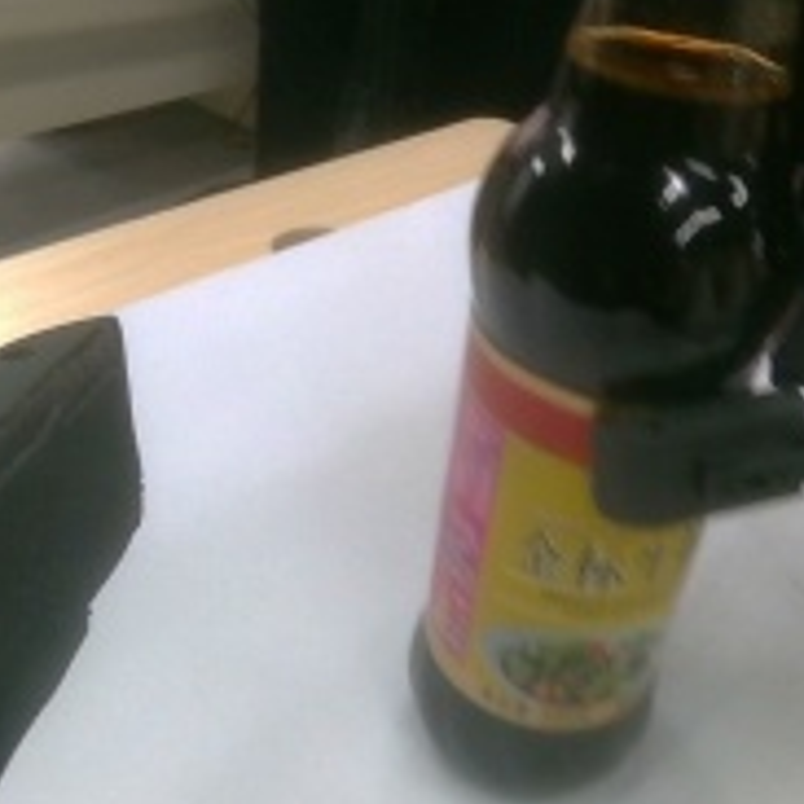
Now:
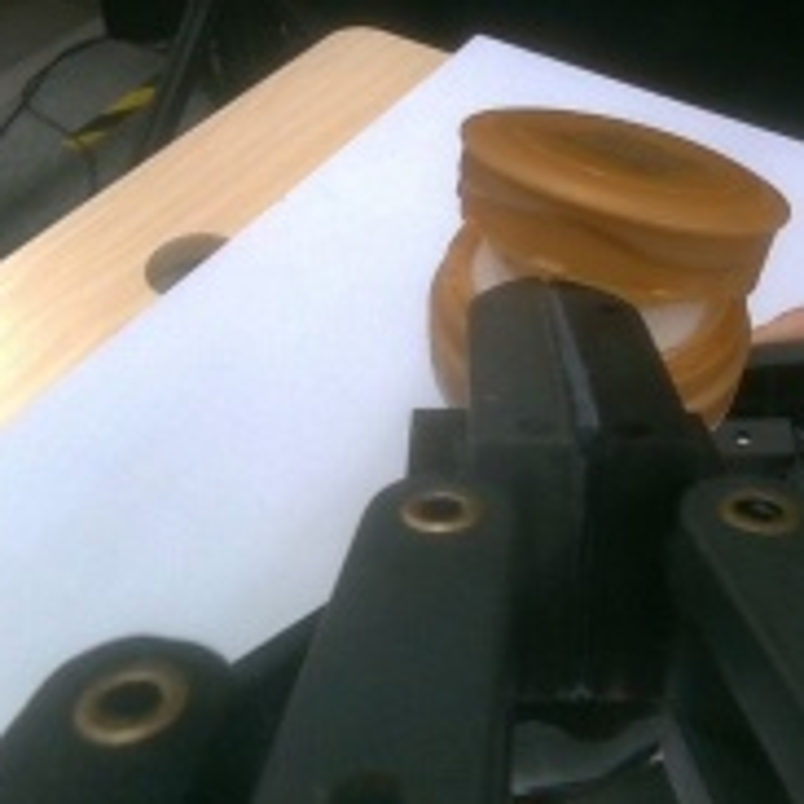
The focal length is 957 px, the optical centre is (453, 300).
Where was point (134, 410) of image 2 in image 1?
[237, 322]
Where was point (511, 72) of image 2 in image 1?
hidden
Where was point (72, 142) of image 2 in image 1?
hidden
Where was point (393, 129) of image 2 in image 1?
hidden
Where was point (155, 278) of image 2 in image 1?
[276, 250]
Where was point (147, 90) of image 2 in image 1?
hidden
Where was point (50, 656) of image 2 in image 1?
hidden
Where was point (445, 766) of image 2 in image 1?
on the gripper
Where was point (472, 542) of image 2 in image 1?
on the gripper
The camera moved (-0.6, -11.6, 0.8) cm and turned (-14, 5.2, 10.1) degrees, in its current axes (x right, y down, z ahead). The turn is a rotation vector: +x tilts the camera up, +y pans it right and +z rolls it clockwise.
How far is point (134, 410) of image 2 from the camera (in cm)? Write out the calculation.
Same point in image 1: (237, 322)
Lens distortion: small
Corrected for the turn = (237, 322) rotated by (14, -5.2, -10.1) degrees = (125, 131)
Shift in y = 131 - 410 = -279 px
Pixels from centre = 131 - 300 = -169 px
Depth = (focal length * move down - pixels from centre * move ahead) / shift = (957 * (-11.6) - (-169) * 0.8) / (-279) = (-11101.2 - (-135.2)) / (-279) = -10966 / (-279) = 39.3 cm
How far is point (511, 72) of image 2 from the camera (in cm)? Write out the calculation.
Same point in image 1: hidden, so can't triangulate
Depth ≈ 58.8 cm
